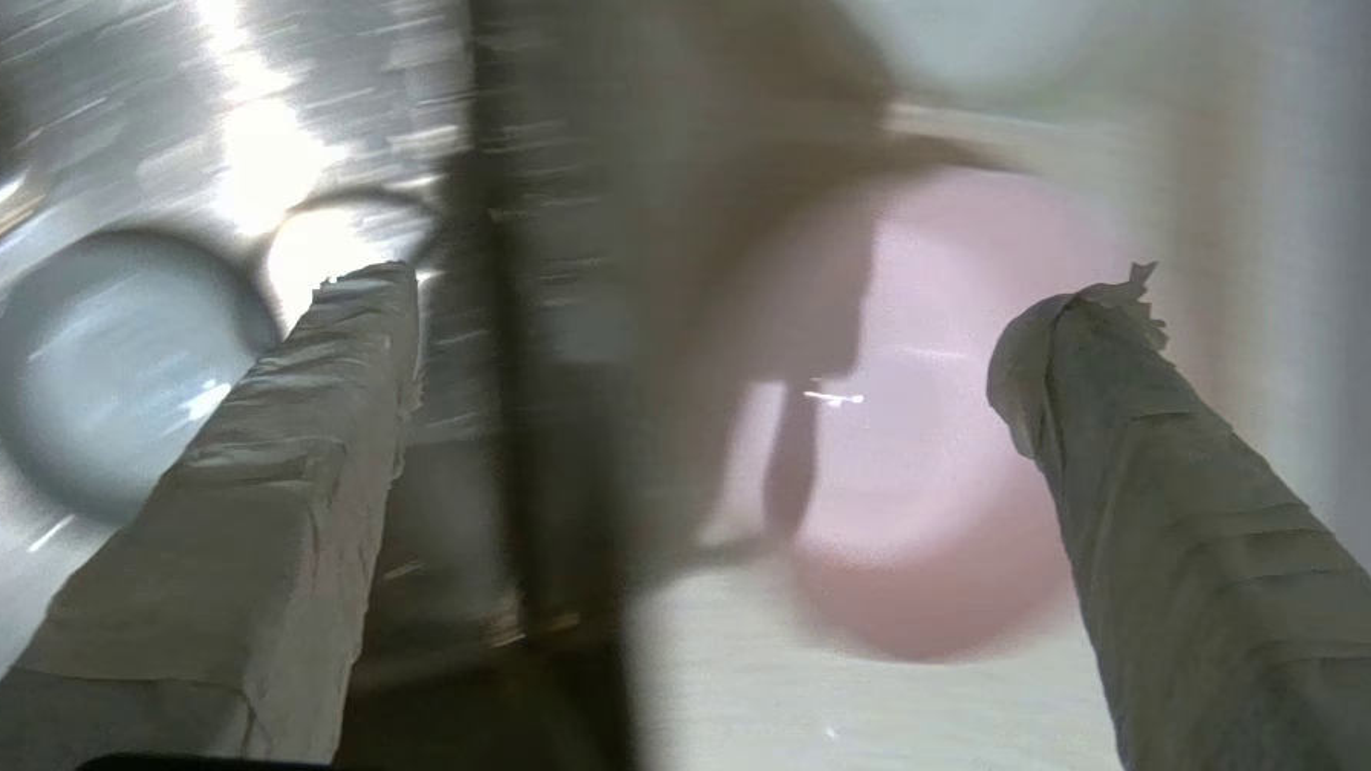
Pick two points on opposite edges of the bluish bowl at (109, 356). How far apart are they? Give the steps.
Physical size ≈ 12.3 cm
Edge pixels: (20, 467), (198, 247)
Size in pixels = √((198 - 20)² + (467 - 247)²) = 283 px
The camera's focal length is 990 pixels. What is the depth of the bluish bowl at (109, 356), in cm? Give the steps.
Distance = focal length × physical size / size in pixels = 990 × 12.3 / 283 = 43.0 cm
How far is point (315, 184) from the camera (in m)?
0.436
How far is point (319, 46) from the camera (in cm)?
42.9
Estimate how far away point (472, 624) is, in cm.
46.9
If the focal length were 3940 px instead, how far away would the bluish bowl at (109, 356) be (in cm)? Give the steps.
Distance = focal length × physical size / size in pixels = 3940 × 12.3 / 283 = 171.2 cm
